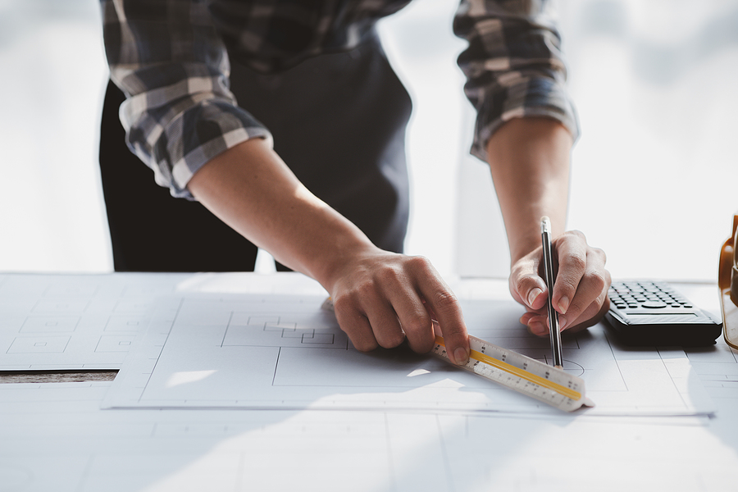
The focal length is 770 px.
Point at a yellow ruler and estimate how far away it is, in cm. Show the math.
Location: (521, 374)
Edge pixels: (436, 341), (594, 403)
Span in pixels = √((594 - 436)² + (403 - 341)²) = 170 px
Real span ≈ 14.4 cm
Depth = focal length × real span / span in pixels = 770 × 14.4 / 170 = 65.2 cm
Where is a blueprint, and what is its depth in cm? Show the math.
Location: (378, 379)
Edge pixels: (132, 354), (698, 379)
Span in pixels = √((698 - 132)² + (379 - 354)²) = 567 px
Real span ≈ 50.3 cm
Depth = focal length × real span / span in pixels = 770 × 50.3 / 567 = 68.3 cm
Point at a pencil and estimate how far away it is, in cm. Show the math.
Location: (550, 289)
Edge pixels: (544, 216), (557, 366)
Span in pixels = √((557 - 544)² + (366 - 216)²) = 151 px
Real span ≈ 13.8 cm
Depth = focal length × real span / span in pixels = 770 × 13.8 / 151 = 70.4 cm
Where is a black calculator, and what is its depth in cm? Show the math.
Location: (658, 316)
Edge pixels: (610, 302), (721, 333)
Span in pixels = √((721 - 610)² + (333 - 302)²) = 115 px
Real span ≈ 11.1 cm
Depth = focal length × real span / span in pixels = 770 × 11.1 / 115 = 74.3 cm
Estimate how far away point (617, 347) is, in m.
0.732
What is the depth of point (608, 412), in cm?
62.0
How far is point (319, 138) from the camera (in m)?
1.039
